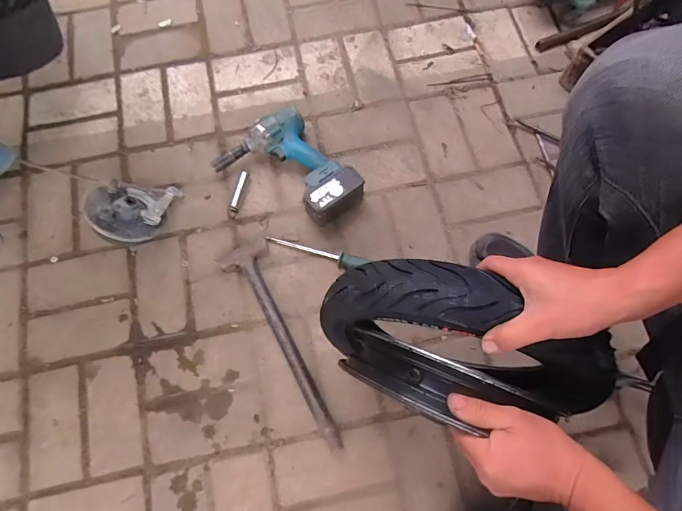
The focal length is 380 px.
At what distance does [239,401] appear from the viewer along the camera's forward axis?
2.125 ft

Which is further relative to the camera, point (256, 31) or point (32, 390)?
point (256, 31)

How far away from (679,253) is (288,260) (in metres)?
0.554

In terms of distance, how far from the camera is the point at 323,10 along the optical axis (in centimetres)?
86.6

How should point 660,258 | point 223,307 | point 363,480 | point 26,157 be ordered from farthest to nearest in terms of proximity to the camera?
point 26,157 > point 223,307 > point 363,480 > point 660,258

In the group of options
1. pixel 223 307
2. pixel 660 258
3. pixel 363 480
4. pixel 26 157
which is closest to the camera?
pixel 660 258

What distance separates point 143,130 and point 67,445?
23.30 inches

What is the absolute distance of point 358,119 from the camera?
795mm

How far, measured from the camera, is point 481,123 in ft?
2.625

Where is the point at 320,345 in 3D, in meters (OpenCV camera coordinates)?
(-0.036, 0.159, 0.671)

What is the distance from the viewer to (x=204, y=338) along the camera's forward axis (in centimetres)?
67.6

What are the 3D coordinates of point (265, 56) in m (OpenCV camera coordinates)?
(-0.165, -0.436, 0.836)

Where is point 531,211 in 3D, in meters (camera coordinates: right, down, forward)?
(0.366, -0.084, 0.734)

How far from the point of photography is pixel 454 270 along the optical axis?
37.6 cm

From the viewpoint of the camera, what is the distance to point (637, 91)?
1.043 feet

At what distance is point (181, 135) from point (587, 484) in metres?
0.829

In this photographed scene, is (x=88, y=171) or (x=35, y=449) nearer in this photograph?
(x=35, y=449)

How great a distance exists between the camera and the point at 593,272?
333 mm

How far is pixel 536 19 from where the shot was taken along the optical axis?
33.39 inches

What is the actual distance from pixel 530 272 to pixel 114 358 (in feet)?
2.197

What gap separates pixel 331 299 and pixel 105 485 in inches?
20.05

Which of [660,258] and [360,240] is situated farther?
[360,240]

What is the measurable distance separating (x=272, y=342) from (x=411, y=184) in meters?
0.403
